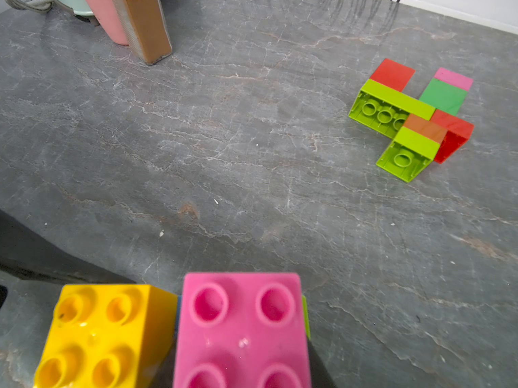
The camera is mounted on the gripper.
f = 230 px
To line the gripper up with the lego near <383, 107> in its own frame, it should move 14 cm to the right and 6 cm up.
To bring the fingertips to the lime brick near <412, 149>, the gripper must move 14 cm to the right, 4 cm up and 12 cm forward.
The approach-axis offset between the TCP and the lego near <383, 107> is 17 cm.
